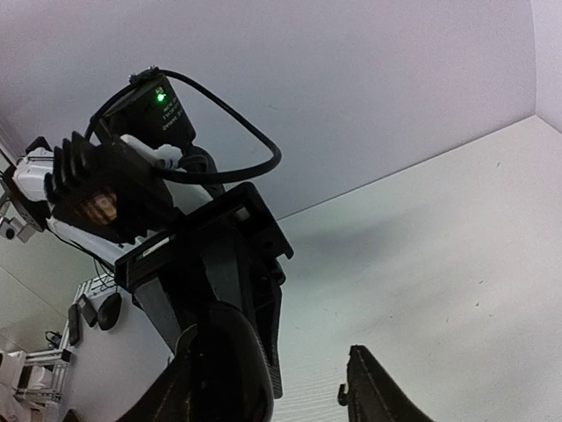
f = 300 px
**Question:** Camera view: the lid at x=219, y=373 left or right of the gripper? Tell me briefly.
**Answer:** Confirmed: left.

